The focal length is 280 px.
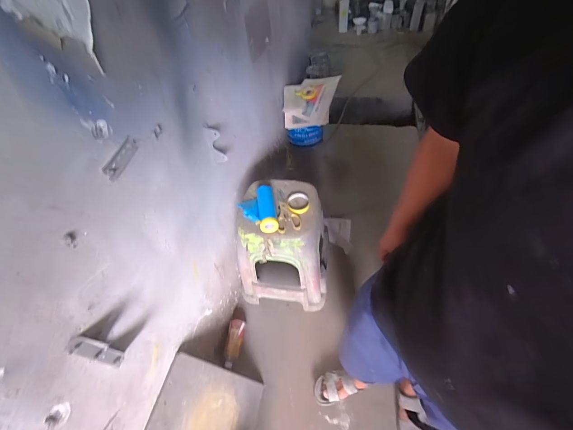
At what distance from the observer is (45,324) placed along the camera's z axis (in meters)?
0.458

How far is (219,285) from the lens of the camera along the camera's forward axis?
1.206 m

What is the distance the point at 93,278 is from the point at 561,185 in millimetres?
676

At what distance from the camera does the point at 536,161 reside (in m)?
0.163

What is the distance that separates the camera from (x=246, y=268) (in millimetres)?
1140

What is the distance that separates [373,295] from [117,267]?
0.549m

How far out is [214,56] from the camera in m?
1.176

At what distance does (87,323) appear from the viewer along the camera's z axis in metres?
0.542

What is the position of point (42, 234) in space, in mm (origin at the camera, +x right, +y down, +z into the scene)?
(-387, 31, 445)

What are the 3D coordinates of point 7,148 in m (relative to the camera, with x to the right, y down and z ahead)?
(-0.394, -0.094, 0.397)

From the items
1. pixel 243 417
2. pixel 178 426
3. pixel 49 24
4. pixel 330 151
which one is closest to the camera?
pixel 49 24

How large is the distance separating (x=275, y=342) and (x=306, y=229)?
603 millimetres

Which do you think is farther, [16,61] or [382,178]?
[382,178]

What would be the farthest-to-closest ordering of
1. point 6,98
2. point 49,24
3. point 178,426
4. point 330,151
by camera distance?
point 330,151
point 178,426
point 49,24
point 6,98

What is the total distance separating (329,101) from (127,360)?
6.145 feet

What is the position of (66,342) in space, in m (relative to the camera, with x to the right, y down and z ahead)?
(-0.394, 0.228, 0.503)

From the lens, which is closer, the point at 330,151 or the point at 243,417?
the point at 243,417

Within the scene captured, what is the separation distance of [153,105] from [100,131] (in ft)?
0.669

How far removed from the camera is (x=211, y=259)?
111.3cm

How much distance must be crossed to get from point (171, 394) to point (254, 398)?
392mm

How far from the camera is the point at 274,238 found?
3.221ft

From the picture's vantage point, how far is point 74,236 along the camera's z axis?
19.55 inches

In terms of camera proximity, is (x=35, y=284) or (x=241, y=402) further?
(x=241, y=402)
